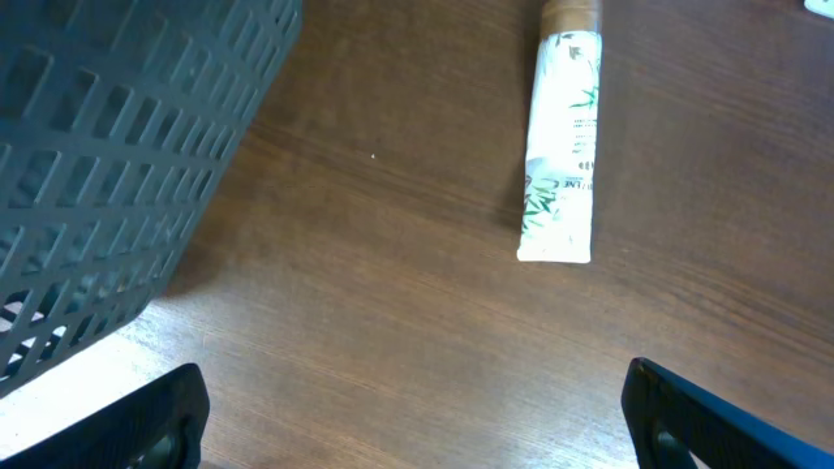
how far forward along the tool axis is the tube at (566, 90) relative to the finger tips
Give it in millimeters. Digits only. 275
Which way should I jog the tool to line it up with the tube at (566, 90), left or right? right
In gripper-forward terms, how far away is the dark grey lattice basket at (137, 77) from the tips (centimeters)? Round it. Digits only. 14
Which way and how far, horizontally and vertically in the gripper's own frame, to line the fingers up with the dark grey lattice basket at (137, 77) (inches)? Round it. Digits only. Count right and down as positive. (-5, -2)
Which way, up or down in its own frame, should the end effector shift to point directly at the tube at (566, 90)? up
